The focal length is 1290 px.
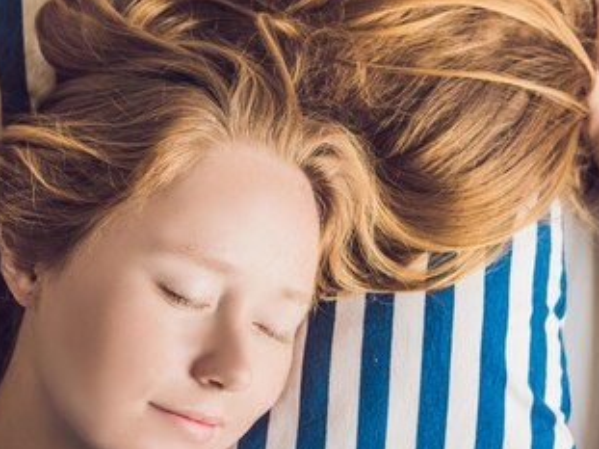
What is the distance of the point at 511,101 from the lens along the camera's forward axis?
1.21 m

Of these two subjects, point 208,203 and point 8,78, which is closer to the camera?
point 208,203

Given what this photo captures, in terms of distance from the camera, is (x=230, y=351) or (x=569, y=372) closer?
(x=230, y=351)

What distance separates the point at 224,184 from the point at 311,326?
0.69 ft

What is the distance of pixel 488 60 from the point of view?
1206mm

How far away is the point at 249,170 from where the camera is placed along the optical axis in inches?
42.6

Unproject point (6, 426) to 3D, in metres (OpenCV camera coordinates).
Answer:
(-0.26, 0.18, 1.17)

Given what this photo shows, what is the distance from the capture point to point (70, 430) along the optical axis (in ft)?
3.60

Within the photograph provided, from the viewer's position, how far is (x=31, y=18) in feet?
4.12

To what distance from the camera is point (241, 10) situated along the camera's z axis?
117 cm

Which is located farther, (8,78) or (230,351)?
(8,78)

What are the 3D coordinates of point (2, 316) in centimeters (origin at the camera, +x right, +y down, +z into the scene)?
(-28, 9, 126)

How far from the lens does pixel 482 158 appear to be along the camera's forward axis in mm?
1196

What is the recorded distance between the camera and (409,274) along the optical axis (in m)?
1.19

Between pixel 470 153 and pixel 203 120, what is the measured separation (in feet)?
0.85

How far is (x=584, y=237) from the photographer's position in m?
1.27

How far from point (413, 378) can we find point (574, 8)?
40 centimetres

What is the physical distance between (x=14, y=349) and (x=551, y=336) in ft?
1.66

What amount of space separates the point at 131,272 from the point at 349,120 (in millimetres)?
262

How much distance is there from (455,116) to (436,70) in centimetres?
5

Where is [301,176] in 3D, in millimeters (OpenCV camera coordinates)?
(2, -41, 1114)
